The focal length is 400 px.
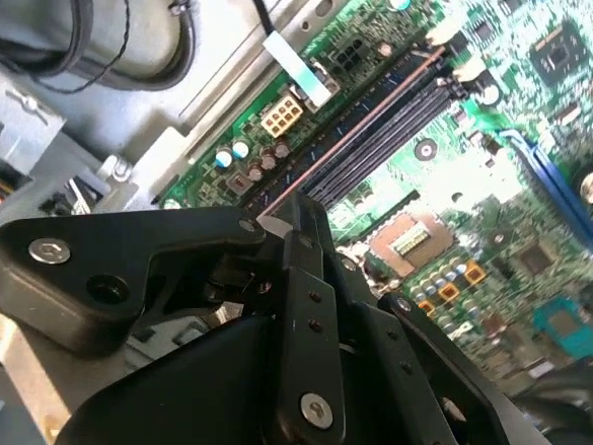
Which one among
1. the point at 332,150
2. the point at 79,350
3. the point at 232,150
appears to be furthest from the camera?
the point at 232,150

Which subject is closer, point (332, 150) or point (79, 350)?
point (79, 350)

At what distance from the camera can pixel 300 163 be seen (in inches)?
7.37

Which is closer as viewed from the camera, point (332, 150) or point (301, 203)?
point (301, 203)

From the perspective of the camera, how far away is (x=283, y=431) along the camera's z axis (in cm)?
5.8

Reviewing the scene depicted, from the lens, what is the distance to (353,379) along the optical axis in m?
0.082

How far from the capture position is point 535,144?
0.201m

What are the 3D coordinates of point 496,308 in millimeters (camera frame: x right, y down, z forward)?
(130, 56, 262)

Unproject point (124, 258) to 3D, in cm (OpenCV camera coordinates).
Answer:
(-3.3, 0.7, 7.6)

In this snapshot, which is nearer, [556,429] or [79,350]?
[79,350]

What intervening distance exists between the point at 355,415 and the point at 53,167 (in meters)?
0.173

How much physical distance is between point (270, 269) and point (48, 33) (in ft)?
0.546

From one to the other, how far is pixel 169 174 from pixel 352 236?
0.354 ft

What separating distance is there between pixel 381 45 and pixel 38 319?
0.167 metres

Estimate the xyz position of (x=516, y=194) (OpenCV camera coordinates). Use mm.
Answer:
(122, -16, 224)

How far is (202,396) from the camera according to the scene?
0.063 meters

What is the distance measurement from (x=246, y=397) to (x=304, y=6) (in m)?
0.176

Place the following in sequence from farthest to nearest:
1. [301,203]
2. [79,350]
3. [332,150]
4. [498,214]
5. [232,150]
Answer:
1. [498,214]
2. [232,150]
3. [332,150]
4. [301,203]
5. [79,350]

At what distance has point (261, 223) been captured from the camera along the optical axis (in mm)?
130

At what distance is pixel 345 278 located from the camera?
115 millimetres

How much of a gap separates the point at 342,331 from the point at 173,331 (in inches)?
7.98

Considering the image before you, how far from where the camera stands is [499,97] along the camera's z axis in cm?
19.9

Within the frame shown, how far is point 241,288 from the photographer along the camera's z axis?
110 millimetres
